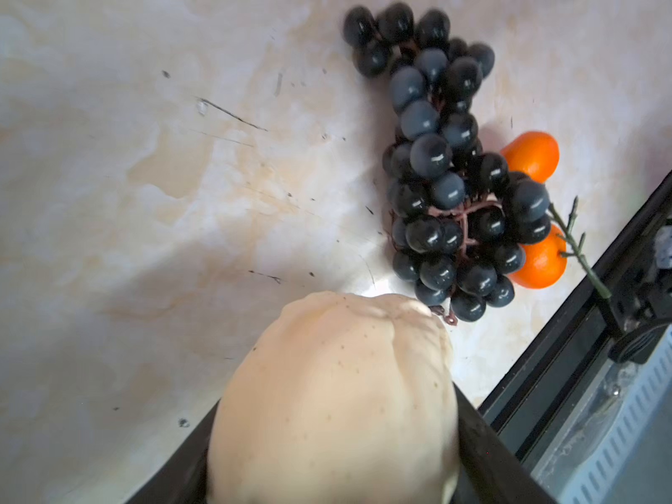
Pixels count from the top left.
Range to the spot at pixel (571,151)? Answer in cm. Digits only. 23.4
Please verify whether the lens is less than 40 cm from the spot at pixel (292,244). yes
For this image, is the camera closer to the spot at pixel (4,58) or not, when compared with the spot at pixel (592,198)? yes
what depth is the spot at pixel (212,58) at
Answer in cm. Digits only. 14.2
Now find how far the spot at pixel (4,58) is from the spot at pixel (212,58). Answer in cm. Digits only. 8.2
Camera distance of the spot at pixel (259,234)? Answer in cm. Digits only. 14.8
Range to the spot at pixel (522,180)? Answer in cm. Digits only. 13.0
